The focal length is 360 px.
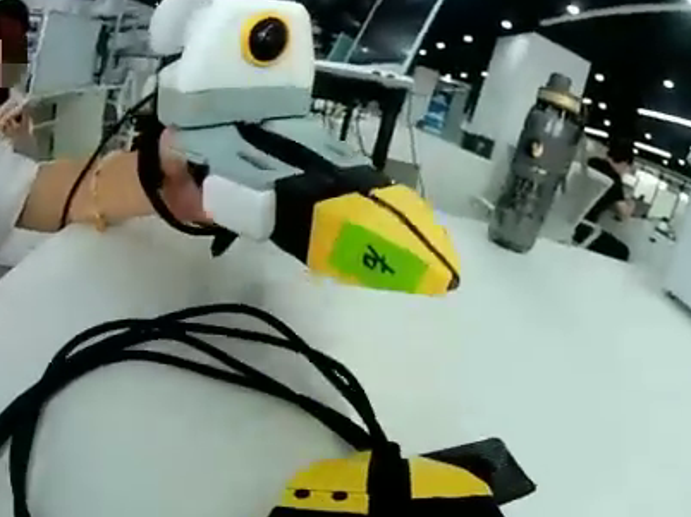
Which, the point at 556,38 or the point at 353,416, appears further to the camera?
the point at 556,38

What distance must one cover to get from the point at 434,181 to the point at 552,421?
2.020 meters

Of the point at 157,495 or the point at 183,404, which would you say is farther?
the point at 183,404

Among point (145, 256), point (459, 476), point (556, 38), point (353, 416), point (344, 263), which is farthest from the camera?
point (556, 38)

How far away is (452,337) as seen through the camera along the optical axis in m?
0.229

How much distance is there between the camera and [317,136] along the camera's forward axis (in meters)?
0.182

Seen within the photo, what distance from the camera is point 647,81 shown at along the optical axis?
3308mm

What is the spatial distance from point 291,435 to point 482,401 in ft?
0.339

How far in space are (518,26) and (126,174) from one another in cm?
548.5

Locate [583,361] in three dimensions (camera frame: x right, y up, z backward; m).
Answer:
(0.181, -0.078, -0.227)

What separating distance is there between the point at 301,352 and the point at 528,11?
5.101m

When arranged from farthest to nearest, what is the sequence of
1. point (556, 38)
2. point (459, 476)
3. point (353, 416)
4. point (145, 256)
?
1. point (556, 38)
2. point (145, 256)
3. point (353, 416)
4. point (459, 476)

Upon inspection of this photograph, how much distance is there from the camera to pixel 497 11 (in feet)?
12.339

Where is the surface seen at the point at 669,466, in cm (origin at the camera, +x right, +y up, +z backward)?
(19.5, -12.8, -12.7)

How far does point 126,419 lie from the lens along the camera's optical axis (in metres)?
0.120

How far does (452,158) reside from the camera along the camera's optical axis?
6.670 feet

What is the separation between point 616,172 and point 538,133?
245.9 cm

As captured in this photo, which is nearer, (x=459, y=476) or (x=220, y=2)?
(x=459, y=476)

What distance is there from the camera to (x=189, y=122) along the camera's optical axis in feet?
0.498

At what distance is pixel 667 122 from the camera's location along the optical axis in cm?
345.8

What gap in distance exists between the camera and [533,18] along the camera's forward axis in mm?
3510

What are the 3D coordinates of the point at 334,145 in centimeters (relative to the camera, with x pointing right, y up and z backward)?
(-0.7, 5.7, -17.7)

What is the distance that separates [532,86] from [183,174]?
497.0cm
